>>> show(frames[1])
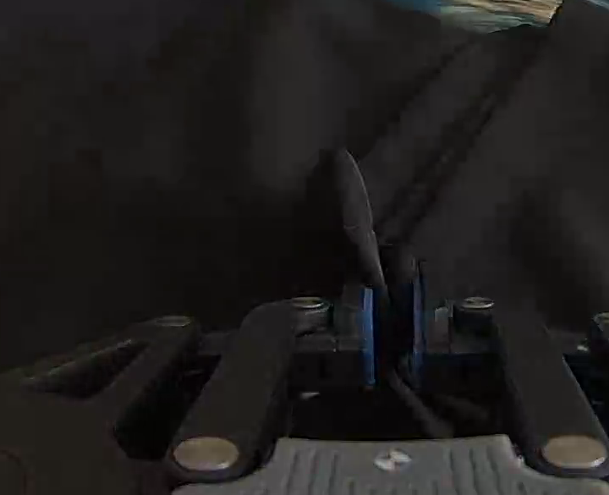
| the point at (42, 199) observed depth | 21.0 cm |
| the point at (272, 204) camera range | 19.4 cm |
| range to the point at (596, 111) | 18.6 cm |
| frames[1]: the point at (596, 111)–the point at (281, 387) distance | 15.7 cm |
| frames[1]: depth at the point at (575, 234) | 16.0 cm |
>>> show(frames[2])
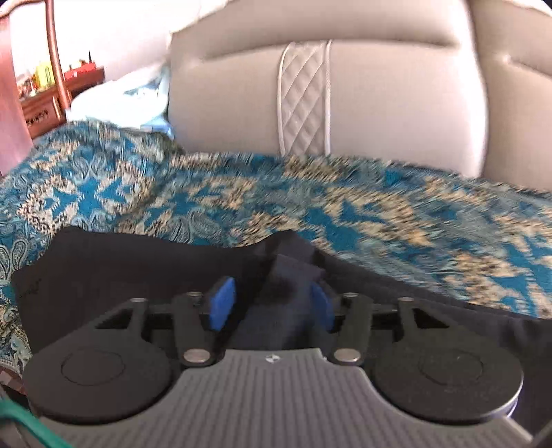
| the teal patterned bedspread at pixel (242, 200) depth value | 35.7 cm |
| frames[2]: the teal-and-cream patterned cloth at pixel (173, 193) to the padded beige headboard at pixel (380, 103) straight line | 37.3 cm |
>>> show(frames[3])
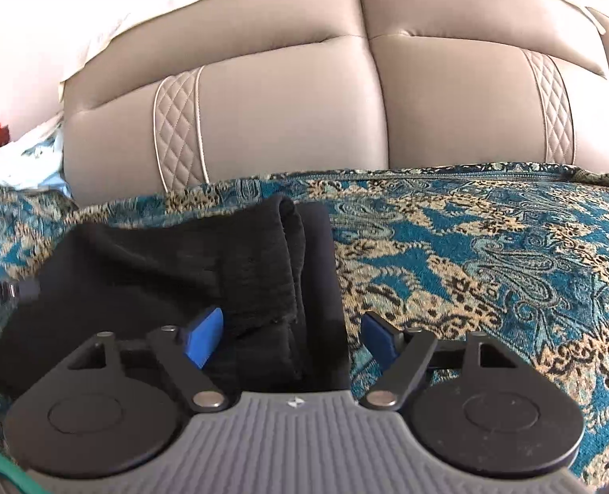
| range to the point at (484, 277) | 19.1 cm |
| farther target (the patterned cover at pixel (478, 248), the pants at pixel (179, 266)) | The patterned cover |
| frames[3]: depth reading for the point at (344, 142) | 42.8 cm |
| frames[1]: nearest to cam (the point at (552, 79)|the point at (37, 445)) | The point at (37, 445) |
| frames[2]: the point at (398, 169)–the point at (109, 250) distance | 40.1 cm |
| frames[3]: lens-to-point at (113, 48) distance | 40.9 cm |
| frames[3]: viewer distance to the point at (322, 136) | 42.5 cm |
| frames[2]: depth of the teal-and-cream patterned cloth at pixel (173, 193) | 41.5 cm |
